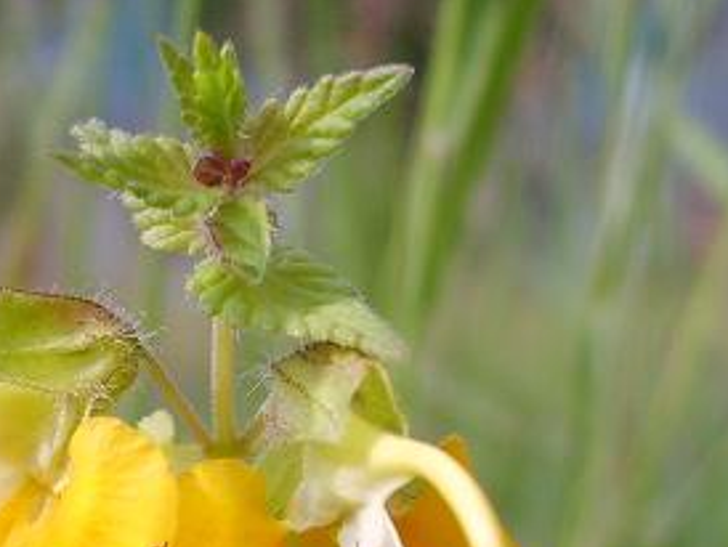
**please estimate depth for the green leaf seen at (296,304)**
139 mm

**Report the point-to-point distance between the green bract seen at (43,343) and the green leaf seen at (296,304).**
13 mm

